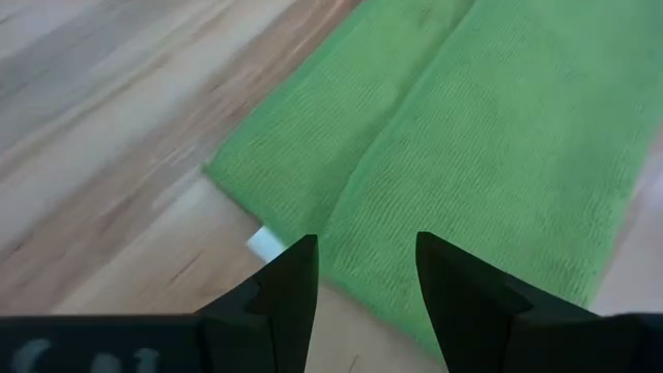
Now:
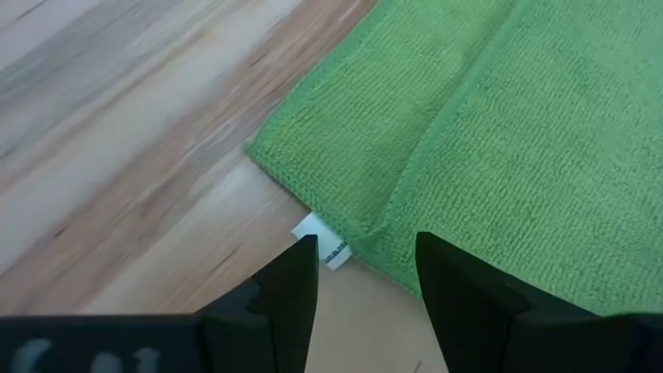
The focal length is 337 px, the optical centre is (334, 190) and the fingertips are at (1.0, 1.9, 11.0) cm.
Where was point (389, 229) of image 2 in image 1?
[331, 239]
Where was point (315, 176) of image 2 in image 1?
[267, 193]
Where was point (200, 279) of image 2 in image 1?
[162, 285]
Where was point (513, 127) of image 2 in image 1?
[437, 152]
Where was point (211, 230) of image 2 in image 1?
[172, 241]
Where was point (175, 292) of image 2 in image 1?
[138, 298]
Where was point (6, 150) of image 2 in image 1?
out of view
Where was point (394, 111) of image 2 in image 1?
[337, 136]
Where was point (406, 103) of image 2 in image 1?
[348, 129]
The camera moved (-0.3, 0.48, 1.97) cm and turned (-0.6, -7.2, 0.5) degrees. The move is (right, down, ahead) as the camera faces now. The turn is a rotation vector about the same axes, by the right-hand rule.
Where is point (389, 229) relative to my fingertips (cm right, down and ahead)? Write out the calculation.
In image 1: (331, 239)
Lens distortion: small
Without the rotation = (331, 239) rotated by (0.6, 7.2, -0.5) degrees = (374, 236)
Shift in x = 374 - 389 = -15 px
Pixels from centre = 374 - 334 = 40 px
Depth = (focal length * move right - pixels from centre * move ahead) / shift = (337 * (-0.3) - 40 * 1.97) / (-15) = (-101.1 - 78.8) / (-15) = -179.9 / (-15) = 12.0 cm
Right of the camera = (x - centre x) * depth / focal length = (389 - 334) * 12.0 / 337 = 2.0 cm
Down from the camera = (y - centre y) * depth / focal length = (229 - 190) * 12.0 / 337 = 1.4 cm
Offset = (right, down, depth) - fingertips = (2.0, 1.4, 12.0) - (1.0, 1.9, 11.0) = (1.0, -0.5, 1.0) cm
If I closed now, would that point be between the fingertips? maybe
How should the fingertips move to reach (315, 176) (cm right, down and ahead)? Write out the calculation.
In image 1: (267, 193)
Lens distortion: small
Without the rotation = (267, 193) rotated by (0.6, 7.2, -0.5) degrees = (310, 190)
Shift in y = 190 - 176 = 14 px
Pixels from centre = 190 - 190 = 0 px
Depth = (focal length * move down - pixels from centre * move ahead) / shift = (337 * 0.48 - 0 * 1.97) / 14 = (161.76 - 0) / 14 = 161.76 / 14 = 11.6 cm
Right of the camera = (x - centre x) * depth / focal length = (315 - 334) * 11.6 / 337 = -0.7 cm
Down from the camera = (y - centre y) * depth / focal length = (176 - 190) * 11.6 / 337 = -0.5 cm
Offset = (right, down, depth) - fingertips = (-0.7, -0.5, 11.6) - (1.0, 1.9, 11.0) = (-1.7, -2.4, 0.6) cm
If I closed now, would that point be between the fingertips? no
